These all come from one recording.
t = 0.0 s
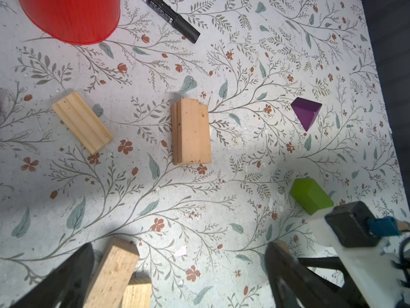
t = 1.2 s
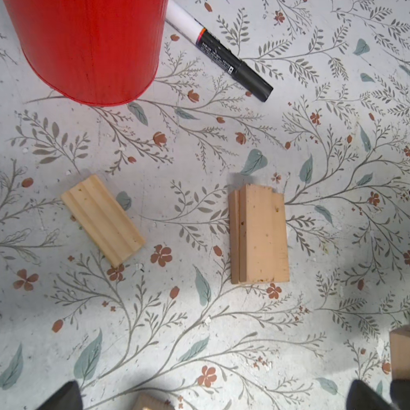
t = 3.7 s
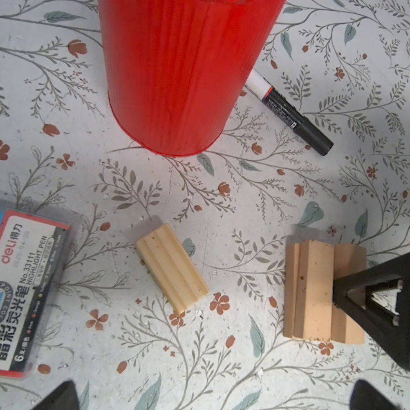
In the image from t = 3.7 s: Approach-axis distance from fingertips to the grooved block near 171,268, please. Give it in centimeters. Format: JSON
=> {"result_cm": 11.5}
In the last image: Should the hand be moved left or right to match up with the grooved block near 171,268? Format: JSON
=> {"result": "left"}
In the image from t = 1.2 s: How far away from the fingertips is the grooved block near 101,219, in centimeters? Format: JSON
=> {"result_cm": 14.5}
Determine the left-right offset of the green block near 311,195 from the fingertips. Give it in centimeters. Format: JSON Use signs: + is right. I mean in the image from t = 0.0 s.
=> {"right_cm": 20.7}
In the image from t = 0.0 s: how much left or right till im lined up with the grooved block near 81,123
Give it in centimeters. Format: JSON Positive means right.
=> {"right_cm": -10.0}
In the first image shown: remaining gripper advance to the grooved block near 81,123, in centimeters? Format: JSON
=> {"result_cm": 11.5}
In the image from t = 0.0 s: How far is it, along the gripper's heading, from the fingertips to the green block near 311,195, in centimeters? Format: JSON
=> {"result_cm": 14.9}
